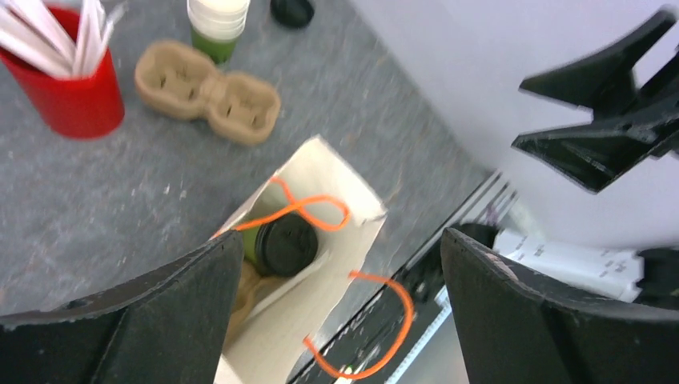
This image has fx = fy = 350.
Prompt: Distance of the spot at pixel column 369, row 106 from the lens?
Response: 76.1 cm

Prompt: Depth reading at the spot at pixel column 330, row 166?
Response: 36.7 cm

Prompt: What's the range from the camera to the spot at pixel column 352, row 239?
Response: 39.3 cm

